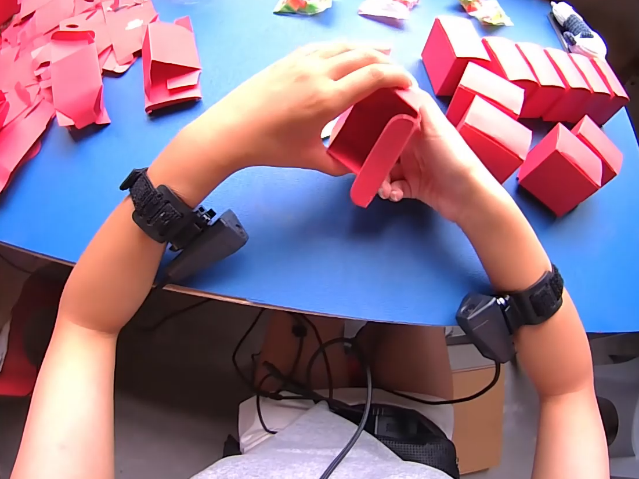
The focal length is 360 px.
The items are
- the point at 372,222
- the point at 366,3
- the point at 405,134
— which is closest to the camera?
the point at 405,134

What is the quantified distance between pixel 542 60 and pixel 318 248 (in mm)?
340

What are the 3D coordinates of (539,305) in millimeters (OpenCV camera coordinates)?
(175, 56, 245)

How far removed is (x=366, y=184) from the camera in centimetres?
22.1

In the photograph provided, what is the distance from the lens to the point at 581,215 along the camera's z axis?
341mm

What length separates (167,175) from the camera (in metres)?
0.227

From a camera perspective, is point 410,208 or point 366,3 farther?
point 366,3

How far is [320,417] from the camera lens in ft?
1.459

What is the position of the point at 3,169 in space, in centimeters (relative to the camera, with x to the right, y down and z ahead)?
(-36.8, -7.3, 29.0)

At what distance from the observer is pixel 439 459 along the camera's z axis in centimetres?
38.3

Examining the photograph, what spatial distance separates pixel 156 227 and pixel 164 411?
1.028 m

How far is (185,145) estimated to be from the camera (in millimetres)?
228

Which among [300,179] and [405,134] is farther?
[300,179]

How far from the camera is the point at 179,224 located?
9.53 inches

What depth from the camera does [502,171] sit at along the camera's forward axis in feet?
0.937

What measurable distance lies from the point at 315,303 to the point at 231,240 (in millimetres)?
90

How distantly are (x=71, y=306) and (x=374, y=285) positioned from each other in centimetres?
26.8

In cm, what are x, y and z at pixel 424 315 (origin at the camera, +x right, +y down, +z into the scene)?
(9.4, 6.9, 30.7)

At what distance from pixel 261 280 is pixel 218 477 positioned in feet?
0.569

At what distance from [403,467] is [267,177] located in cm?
29.3

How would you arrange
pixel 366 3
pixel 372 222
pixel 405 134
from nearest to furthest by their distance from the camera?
pixel 405 134
pixel 372 222
pixel 366 3

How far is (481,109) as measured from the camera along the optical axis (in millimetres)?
288
